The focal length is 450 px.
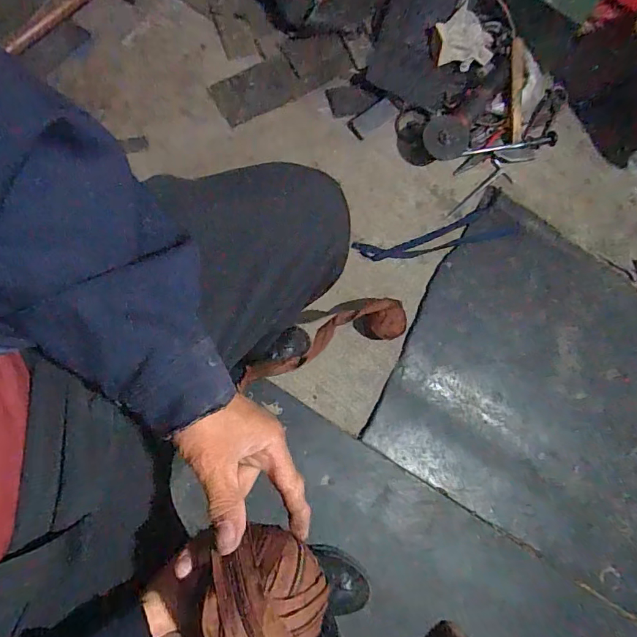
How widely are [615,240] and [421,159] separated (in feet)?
1.41

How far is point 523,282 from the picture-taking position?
0.89 meters

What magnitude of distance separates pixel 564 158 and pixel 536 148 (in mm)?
66

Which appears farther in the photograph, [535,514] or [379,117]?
[379,117]

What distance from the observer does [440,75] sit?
90.3 centimetres

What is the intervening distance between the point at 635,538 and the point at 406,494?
0.41m

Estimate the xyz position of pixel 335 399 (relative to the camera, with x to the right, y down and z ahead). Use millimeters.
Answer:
(31, 149, 836)

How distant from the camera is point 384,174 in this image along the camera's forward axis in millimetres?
906

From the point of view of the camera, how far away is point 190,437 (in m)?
0.31

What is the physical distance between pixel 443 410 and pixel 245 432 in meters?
0.60

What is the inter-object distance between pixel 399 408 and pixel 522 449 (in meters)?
0.24

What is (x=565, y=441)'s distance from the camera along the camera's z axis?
841mm

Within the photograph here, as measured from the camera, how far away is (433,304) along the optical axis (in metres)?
0.88

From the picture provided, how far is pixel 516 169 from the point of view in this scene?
3.020 ft

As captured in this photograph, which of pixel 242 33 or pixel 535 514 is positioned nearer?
pixel 535 514

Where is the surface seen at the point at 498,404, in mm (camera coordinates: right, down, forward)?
(339, 162, 850)

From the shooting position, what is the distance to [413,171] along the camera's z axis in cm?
91.1

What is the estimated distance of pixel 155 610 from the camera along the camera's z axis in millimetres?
321

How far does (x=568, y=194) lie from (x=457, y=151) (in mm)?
259

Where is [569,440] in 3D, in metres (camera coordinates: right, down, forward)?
(0.468, 0.226, 0.842)

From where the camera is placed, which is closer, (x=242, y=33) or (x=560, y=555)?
(x=560, y=555)
